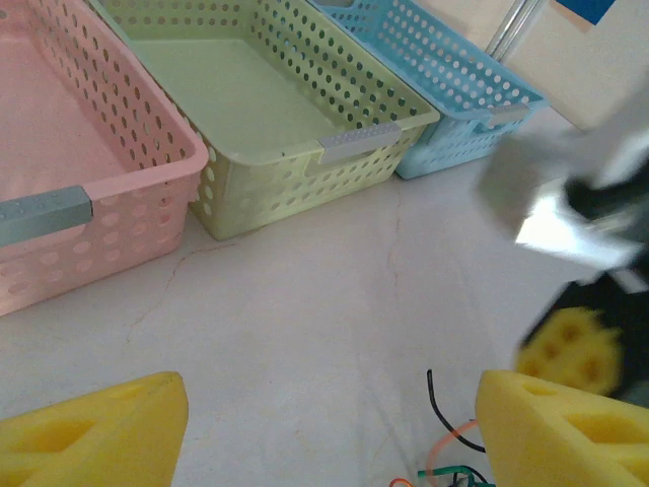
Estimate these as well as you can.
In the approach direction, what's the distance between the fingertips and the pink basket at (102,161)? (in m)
Looks like 0.212 m.

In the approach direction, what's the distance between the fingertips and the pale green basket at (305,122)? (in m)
Looks like 0.350 m.

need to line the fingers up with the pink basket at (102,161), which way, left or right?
Left.

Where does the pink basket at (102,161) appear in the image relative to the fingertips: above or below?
The pink basket at (102,161) appears above the fingertips in the image.

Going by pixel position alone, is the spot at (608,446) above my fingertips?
No.

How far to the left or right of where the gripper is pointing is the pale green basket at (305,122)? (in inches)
Maybe 0.9 in left.

